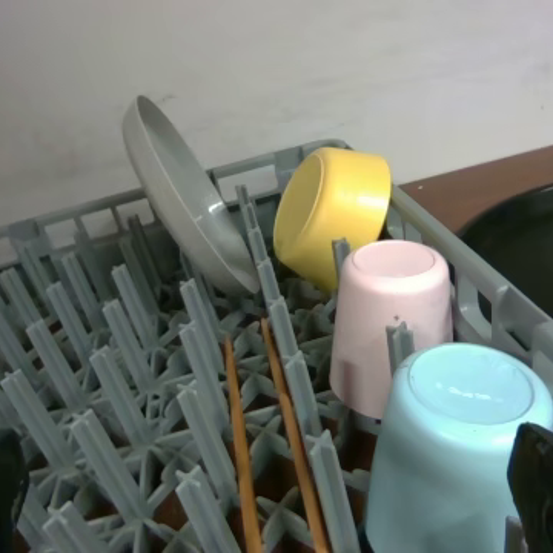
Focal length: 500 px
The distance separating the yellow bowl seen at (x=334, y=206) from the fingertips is 276 mm.
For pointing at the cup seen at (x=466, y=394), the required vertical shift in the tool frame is down.
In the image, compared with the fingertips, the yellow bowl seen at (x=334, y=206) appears higher.
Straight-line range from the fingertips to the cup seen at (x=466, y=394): 112 mm.
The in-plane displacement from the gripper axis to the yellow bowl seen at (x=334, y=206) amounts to 44 mm to the right and 39 mm down.
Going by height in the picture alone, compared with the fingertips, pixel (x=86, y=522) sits lower.
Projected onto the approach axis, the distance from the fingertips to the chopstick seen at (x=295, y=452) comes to 139 mm.
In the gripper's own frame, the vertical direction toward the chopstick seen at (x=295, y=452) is down.
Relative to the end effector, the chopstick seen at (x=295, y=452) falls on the right.
